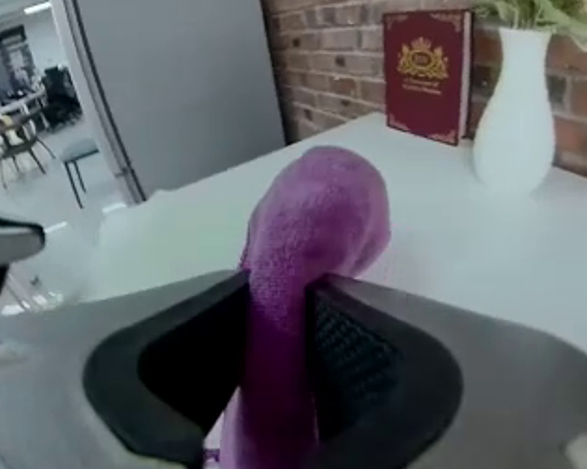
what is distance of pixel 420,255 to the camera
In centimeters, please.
29.4 centimeters

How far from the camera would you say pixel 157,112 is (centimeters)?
64.2 centimeters

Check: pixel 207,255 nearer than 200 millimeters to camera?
Nope

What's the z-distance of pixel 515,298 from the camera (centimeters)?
23.3 centimeters

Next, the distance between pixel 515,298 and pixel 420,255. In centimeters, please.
10.0 centimeters

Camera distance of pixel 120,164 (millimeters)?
667 millimeters

